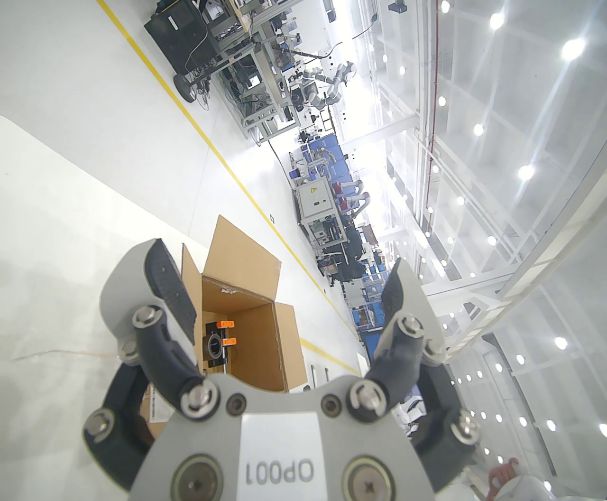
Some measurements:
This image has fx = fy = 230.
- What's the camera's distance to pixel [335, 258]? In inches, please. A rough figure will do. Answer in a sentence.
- Along the camera's viewing axis, pixel [335, 258] is 219 inches out.
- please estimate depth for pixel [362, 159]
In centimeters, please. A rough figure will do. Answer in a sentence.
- The range from the camera to pixel [362, 159] is 680 centimeters.
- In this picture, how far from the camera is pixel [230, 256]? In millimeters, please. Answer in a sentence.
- Along the camera's viewing axis, pixel [230, 256] is 463 millimeters out.
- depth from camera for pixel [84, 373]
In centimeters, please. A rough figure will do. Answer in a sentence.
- The z-distance from the camera to pixel [84, 373] is 32 centimeters.
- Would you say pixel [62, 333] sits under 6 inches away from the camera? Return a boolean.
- false
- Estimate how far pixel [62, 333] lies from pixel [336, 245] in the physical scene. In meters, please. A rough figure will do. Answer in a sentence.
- The actual distance between pixel [336, 245] and pixel [62, 333] is close to 5.36 meters.
